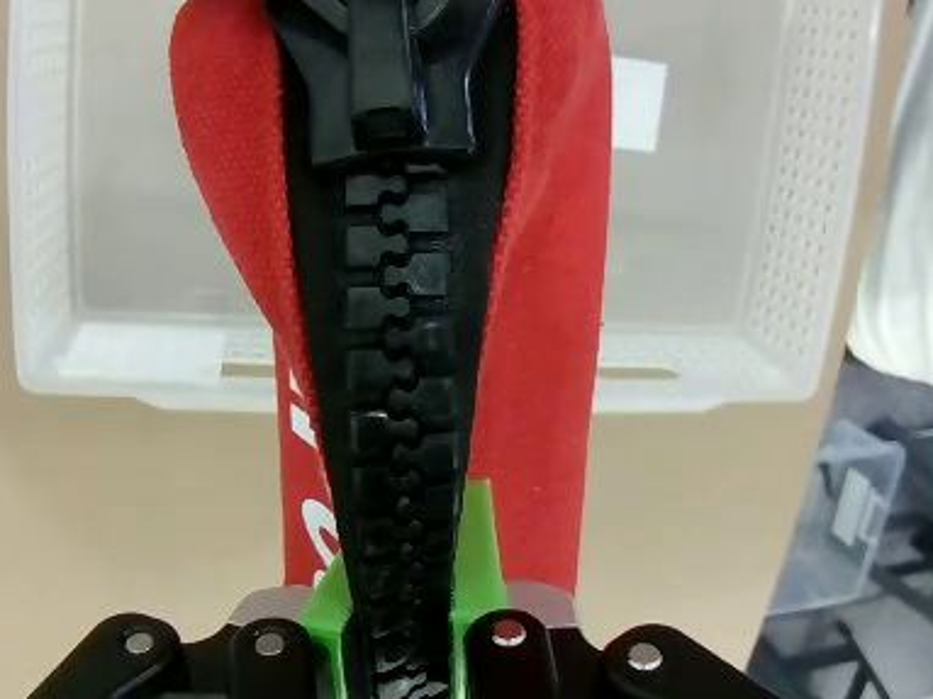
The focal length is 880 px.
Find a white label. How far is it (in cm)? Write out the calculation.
Pixel: (639, 79)
Edge pixels: (639, 59), (639, 149)
Size in the image = 149 − 59 = 90 px
True size ≈ 5.0 cm
Distance from the camera = focal length × true size / size in the image = 880 × 5.0 / 90 = 48.9 cm
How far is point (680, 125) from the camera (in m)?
0.48
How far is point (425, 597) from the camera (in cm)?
11.9
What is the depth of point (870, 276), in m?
0.60
